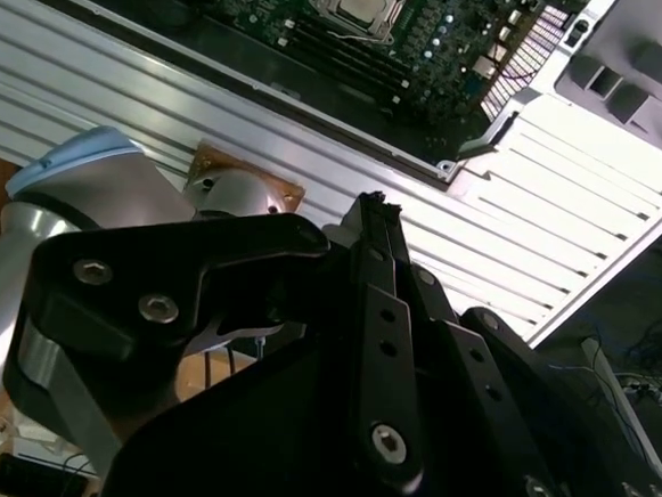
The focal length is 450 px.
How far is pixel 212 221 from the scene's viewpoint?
106mm

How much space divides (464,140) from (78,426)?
0.42 metres

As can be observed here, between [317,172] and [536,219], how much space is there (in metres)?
0.33

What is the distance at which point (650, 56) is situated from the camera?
1.599 feet

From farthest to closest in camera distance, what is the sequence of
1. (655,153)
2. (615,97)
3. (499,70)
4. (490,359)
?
(655,153), (615,97), (499,70), (490,359)

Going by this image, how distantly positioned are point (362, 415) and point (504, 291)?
72.5 centimetres

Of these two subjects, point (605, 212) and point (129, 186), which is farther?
point (605, 212)

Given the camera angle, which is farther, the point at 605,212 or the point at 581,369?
the point at 581,369

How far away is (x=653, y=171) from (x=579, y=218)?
10.7 centimetres

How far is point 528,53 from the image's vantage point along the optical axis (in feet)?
1.42

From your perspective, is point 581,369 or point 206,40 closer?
point 206,40

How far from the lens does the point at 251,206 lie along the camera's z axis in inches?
23.20

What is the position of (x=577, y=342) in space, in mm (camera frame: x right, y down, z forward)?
(1078, 412, 1947)

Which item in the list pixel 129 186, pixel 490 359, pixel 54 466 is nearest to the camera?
pixel 490 359

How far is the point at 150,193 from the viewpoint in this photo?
1.440 feet

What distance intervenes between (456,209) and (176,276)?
1.988 ft

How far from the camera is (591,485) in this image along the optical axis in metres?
0.08

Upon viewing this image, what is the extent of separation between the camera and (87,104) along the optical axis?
1.955 feet

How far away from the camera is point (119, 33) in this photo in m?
0.38

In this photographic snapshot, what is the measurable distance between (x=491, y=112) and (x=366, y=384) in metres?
0.45

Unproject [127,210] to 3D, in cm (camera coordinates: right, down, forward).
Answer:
(-18.3, -3.4, 40.7)

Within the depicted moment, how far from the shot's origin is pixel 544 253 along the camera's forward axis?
0.69 metres

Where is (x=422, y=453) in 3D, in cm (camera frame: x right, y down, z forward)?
(1.4, 3.1, 6.7)
